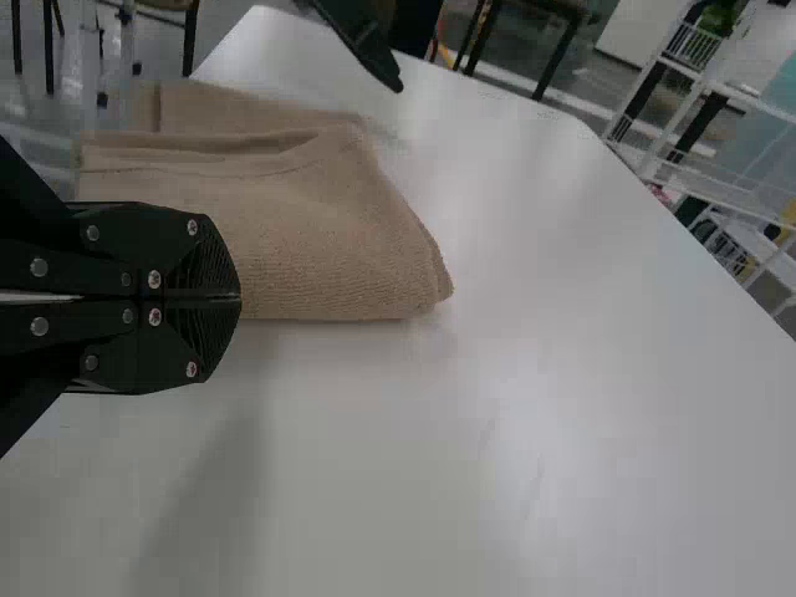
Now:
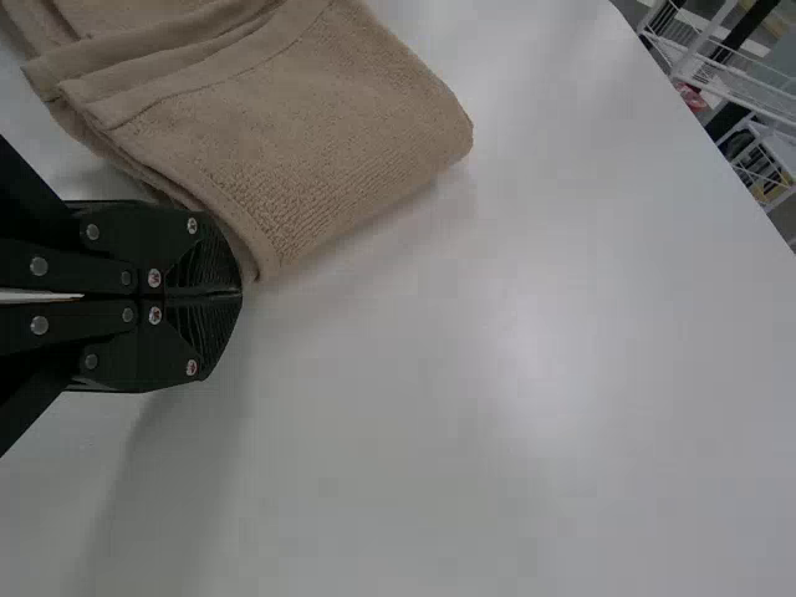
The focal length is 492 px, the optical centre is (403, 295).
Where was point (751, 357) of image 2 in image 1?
[754, 412]
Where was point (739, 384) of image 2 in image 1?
[748, 435]
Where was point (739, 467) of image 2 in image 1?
[763, 505]
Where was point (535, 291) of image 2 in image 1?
[566, 362]
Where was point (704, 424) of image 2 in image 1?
[726, 469]
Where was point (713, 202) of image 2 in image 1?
[697, 282]
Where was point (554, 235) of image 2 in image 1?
[572, 315]
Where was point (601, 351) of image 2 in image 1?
[628, 410]
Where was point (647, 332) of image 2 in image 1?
[663, 393]
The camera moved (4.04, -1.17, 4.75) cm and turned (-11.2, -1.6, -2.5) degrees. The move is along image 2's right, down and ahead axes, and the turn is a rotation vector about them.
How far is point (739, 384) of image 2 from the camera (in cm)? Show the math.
In image 1: (748, 435)
Lens distortion: small
With the camera's turn undone = (748, 435) rotated by (11.2, 1.6, 2.5) degrees = (751, 352)
Parallax in y = 352 − 384 = -32 px
Pixels from centre = 352 − 295 = 57 px
Depth = (focal length × move down − pixels from centre × move ahead) / parallax = (492 × (-1.17) − 57 × 4.75) / (-32) = (-575.64 − 270.75) / (-32) = -846.39 / (-32) = 26.4 cm
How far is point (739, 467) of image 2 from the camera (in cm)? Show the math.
In image 1: (763, 505)
Lens distortion: small
With the camera's turn undone = (763, 505) rotated by (11.2, 1.6, 2.5) degrees = (753, 417)
Parallax in y = 417 − 467 = -50 px
Pixels from centre = 417 − 295 = 122 px
Depth = (focal length × move down − pixels from centre × move ahead) / parallax = (492 × (-1.17) − 122 × 4.75) / (-50) = (-575.64 − 579.5) / (-50) = -1155.14 / (-50) = 23.1 cm
